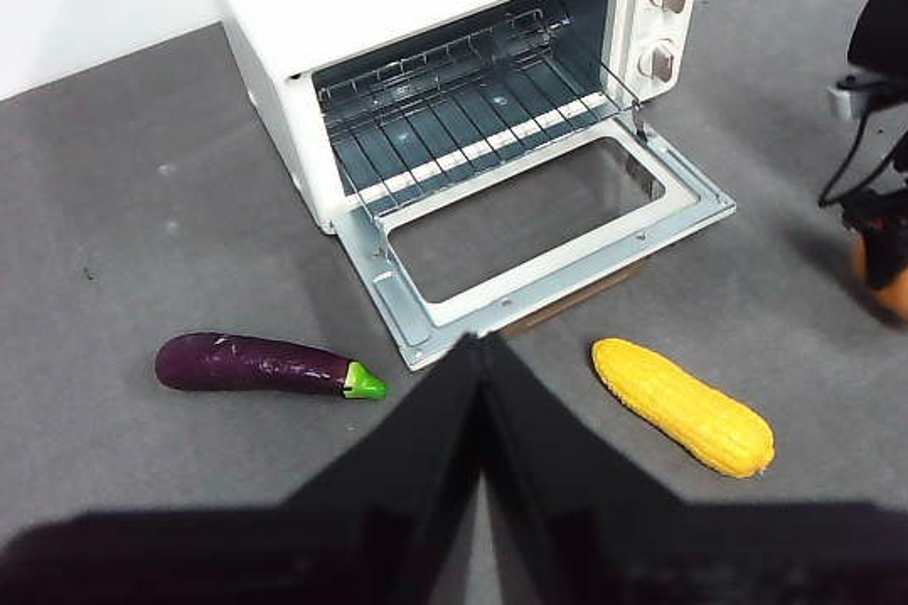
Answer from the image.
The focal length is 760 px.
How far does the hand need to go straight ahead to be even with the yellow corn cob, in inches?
About 12 in
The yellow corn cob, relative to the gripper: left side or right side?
Right
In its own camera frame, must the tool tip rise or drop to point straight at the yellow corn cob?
Down
